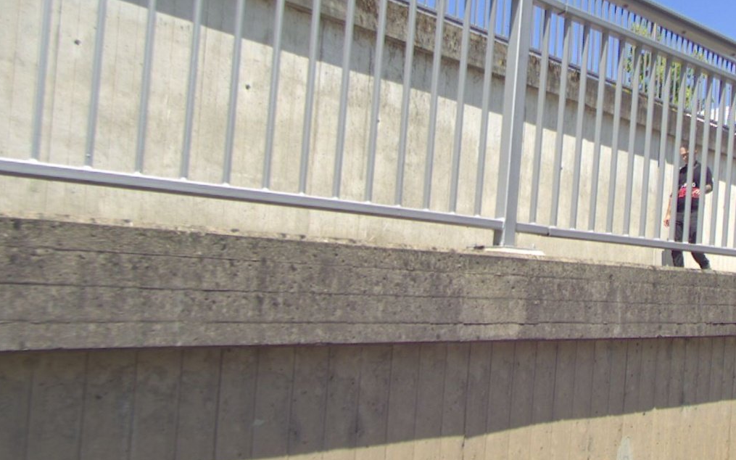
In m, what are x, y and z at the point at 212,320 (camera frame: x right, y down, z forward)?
(-0.44, 0.26, 2.19)

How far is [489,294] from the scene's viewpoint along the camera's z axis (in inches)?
109

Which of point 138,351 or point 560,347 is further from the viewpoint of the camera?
point 560,347

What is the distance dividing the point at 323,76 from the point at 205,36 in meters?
0.39

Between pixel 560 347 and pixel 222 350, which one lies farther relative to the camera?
pixel 560 347

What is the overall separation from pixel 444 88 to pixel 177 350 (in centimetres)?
140

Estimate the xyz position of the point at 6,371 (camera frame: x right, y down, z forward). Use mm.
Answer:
(-914, 355, 2005)

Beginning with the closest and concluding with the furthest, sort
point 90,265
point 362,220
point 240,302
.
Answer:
1. point 90,265
2. point 240,302
3. point 362,220

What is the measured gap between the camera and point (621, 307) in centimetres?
316

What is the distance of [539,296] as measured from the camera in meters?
2.90

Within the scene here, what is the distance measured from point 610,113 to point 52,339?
99.1 inches

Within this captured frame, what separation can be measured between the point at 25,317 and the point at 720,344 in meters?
3.36

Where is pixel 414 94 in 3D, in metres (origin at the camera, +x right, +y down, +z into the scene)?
(0.18, -0.49, 2.79)

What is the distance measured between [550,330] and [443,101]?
39.5 inches

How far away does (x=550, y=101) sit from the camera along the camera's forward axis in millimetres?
3119

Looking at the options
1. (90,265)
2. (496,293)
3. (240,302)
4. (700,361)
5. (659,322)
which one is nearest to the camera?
(90,265)

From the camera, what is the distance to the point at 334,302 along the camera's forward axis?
2.41m

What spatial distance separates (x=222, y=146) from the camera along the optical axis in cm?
615

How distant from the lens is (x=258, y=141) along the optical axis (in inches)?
249

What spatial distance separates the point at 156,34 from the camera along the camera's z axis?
239 cm

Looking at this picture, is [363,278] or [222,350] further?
[363,278]

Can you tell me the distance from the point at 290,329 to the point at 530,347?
1168mm

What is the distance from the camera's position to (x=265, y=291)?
2.31 metres
